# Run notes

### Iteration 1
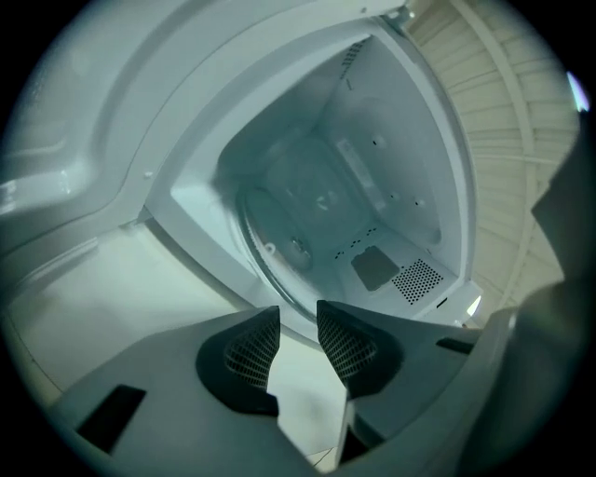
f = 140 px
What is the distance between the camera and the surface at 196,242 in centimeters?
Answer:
The camera sees the surface at 196,242 at a depth of 8.6 centimeters.
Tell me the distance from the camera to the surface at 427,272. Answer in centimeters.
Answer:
From the look of it, the surface at 427,272 is 18.0 centimeters from the camera.
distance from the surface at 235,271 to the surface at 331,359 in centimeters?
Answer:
The 3D distance between the surface at 235,271 and the surface at 331,359 comes to 9.6 centimeters.

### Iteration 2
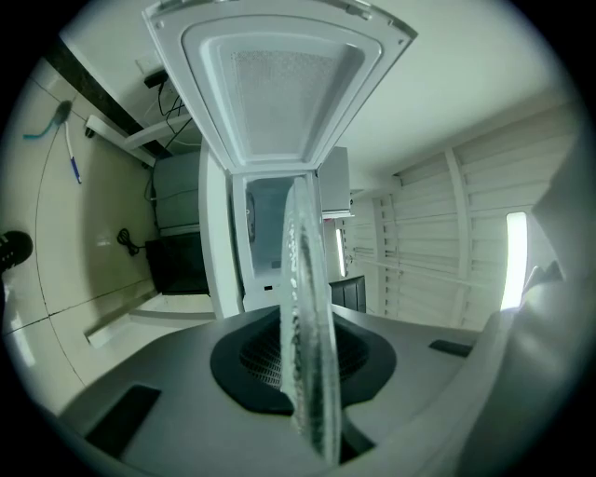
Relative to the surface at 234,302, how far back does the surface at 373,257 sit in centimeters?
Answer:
Compared with the surface at 234,302, the surface at 373,257 is farther from the lens by 255.1 centimeters.
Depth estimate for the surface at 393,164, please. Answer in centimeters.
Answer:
From the look of it, the surface at 393,164 is 156.6 centimeters from the camera.
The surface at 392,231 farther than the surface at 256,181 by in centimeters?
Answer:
The extra depth of the surface at 392,231 over the surface at 256,181 is 195.8 centimeters.
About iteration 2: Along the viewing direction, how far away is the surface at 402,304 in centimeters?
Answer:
Measured from the camera, the surface at 402,304 is 222.5 centimeters away.
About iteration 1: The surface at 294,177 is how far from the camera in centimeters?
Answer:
The z-distance from the camera to the surface at 294,177 is 31.5 centimeters.
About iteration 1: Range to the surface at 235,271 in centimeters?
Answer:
Looking through the camera, the surface at 235,271 is about 9.8 centimeters away.
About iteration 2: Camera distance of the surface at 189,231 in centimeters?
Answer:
The picture puts the surface at 189,231 at a depth of 79.8 centimeters.
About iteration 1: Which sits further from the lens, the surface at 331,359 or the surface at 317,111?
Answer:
For the surface at 317,111 versus the surface at 331,359, the deeper object is the surface at 317,111.
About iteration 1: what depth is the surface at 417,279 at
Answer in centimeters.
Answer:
The surface at 417,279 sits 18.6 centimeters from the camera.
